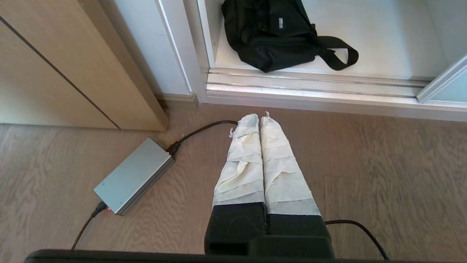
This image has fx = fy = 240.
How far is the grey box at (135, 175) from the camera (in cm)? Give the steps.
Actual size ≈ 21.5 cm
Endpoints: (106, 204), (163, 149)
Size in the image = √((163 - 106)² + (204 - 149)²) = 79 px
Distance = focal length · actual size / size in the image = 240 · 21.5 / 79 = 65.3 cm
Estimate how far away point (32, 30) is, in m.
0.406
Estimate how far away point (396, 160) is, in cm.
73.8
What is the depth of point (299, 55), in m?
0.748
